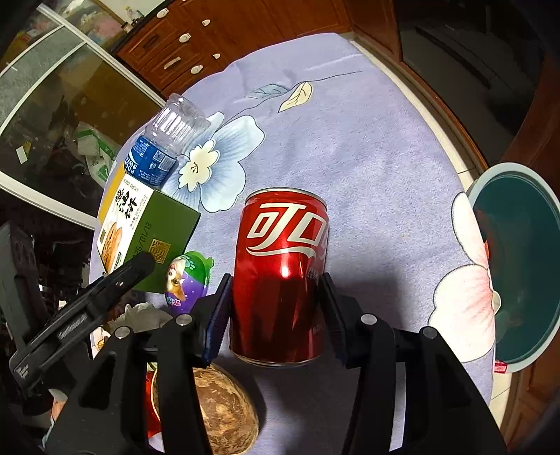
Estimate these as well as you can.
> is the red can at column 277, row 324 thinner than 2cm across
No
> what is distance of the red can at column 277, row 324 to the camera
9.5cm
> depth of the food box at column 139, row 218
15.2cm
